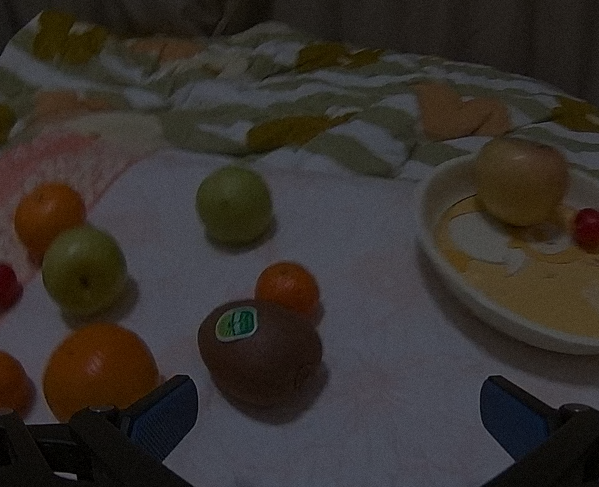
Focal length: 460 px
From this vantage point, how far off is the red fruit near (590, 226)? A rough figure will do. approx. 293 mm
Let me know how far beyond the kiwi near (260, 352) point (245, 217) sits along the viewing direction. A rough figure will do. approx. 98 mm
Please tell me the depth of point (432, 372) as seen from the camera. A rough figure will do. approx. 235 mm
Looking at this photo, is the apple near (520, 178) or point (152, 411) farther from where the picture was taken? the apple near (520, 178)
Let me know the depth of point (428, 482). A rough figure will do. approx. 186 mm
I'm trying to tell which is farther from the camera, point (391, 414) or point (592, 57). point (592, 57)
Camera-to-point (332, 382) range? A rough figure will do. approx. 232 mm
